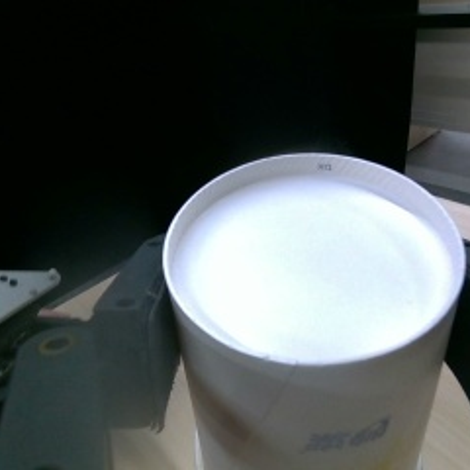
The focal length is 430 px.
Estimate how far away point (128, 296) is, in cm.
7.4
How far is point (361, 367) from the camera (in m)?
0.065
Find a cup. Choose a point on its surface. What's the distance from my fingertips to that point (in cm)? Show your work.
Where the fingertips would meet: at (301, 259), depth ≈ 11.2 cm
Cup: at (314, 265), depth ≈ 8.2 cm
Ahead = object depth - fingertip depth = 8.2 - 11.2 = -3.0 cm
Right of the fingertips ≈ 0.0 cm
Down from the fingertips ≈ -0.1 cm
Straight-line distance = √(ahead² + right² + down²) = √((-3.0)² + 0.0² + (-0.1)²) = 3.0 cm
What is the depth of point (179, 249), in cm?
8.5
